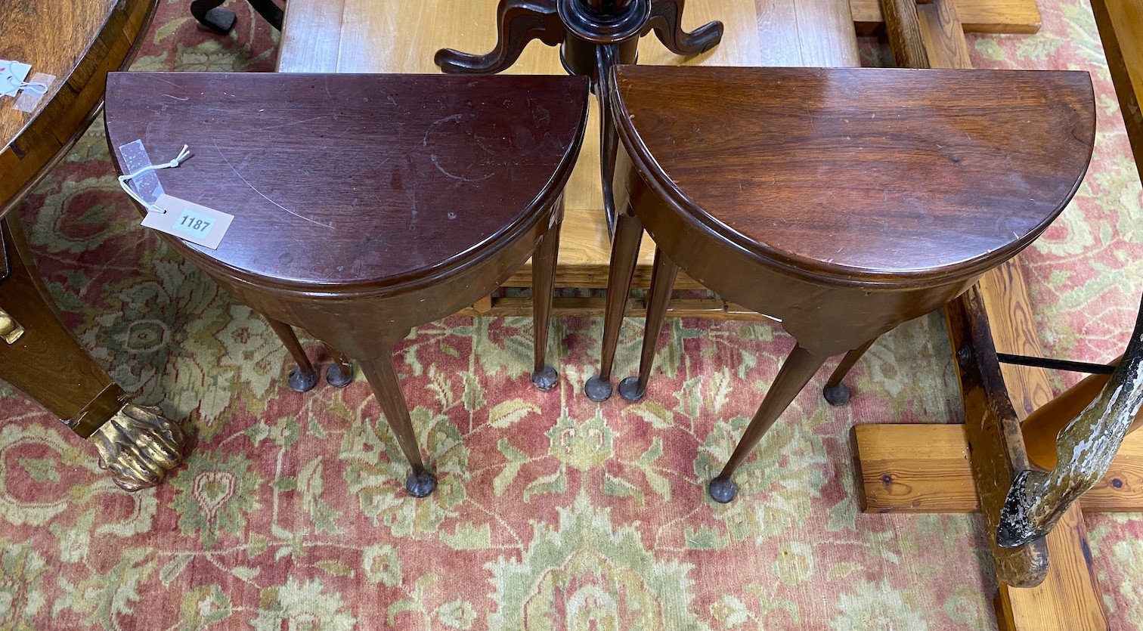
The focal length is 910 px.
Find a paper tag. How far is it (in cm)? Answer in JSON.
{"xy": [189, 221], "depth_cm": 105.9}
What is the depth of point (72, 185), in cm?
208.6
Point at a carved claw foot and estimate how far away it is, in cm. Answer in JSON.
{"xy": [138, 446], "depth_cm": 166.9}
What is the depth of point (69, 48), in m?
1.226
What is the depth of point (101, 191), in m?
2.080
